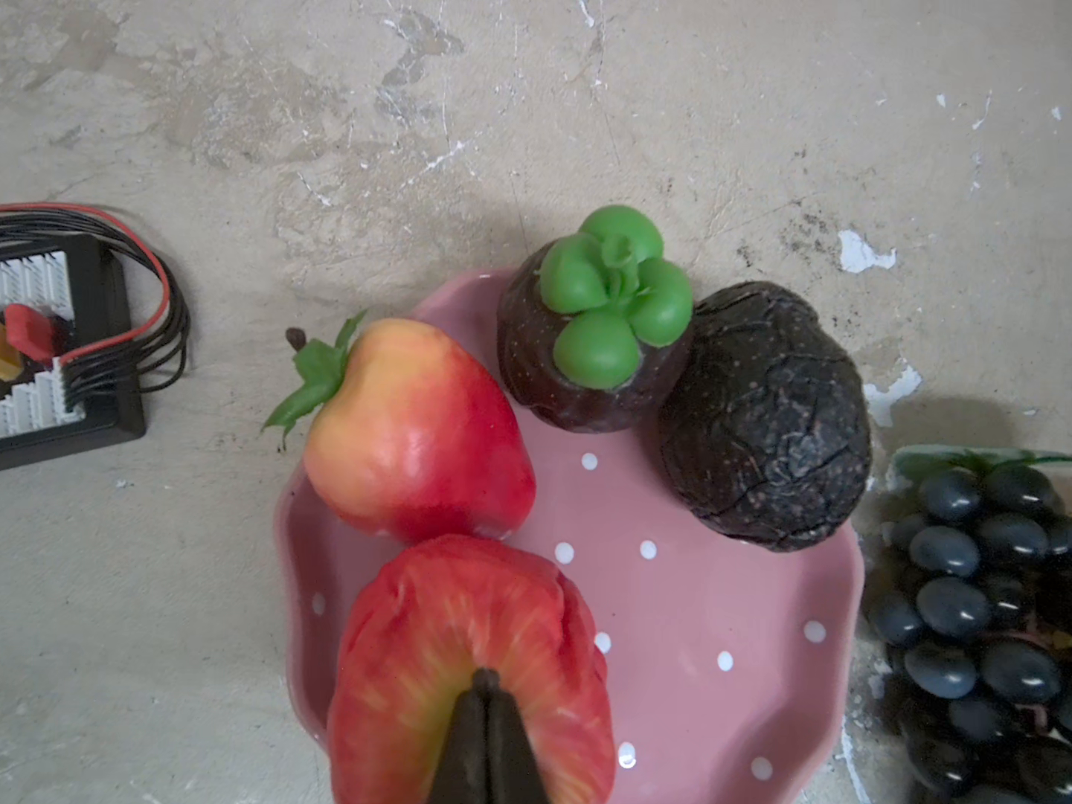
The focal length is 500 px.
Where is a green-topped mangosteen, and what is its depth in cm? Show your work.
Location: (598, 302)
Endpoints: (540, 250), (653, 411)
Size in pixels = √((653 - 540)² + (411 - 250)²) = 197 px
Physical size ≈ 5.6 cm
Depth = focal length × physical size / size in pixels = 500 × 5.6 / 197 = 14.2 cm
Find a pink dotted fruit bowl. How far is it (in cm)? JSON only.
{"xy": [721, 621], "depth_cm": 18.0}
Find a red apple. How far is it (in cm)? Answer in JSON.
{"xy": [464, 605], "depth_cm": 10.3}
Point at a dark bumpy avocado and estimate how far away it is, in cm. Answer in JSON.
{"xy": [762, 413], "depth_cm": 13.9}
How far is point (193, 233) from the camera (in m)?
0.195
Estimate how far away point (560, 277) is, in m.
0.133
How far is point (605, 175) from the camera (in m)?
0.226
